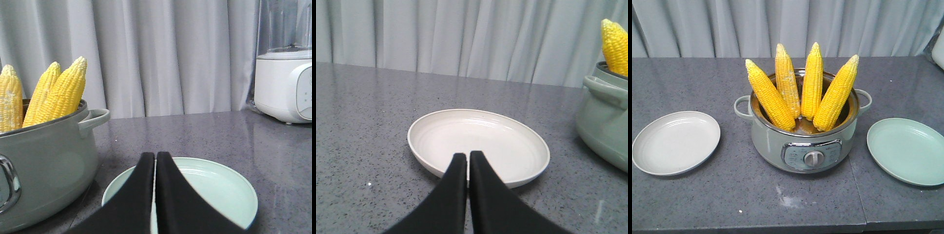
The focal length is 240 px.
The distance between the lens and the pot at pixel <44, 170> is 29.5 cm.
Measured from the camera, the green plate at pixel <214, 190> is 35.2 cm away.
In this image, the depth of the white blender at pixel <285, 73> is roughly 59.7 cm.
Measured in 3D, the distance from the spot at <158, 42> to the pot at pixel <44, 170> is 56.7 cm.
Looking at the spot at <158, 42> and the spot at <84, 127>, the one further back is the spot at <158, 42>.
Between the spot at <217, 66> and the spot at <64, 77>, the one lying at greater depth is the spot at <217, 66>.
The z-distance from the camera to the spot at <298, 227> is 28.8 cm.
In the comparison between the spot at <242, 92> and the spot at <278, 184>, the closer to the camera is the spot at <278, 184>.
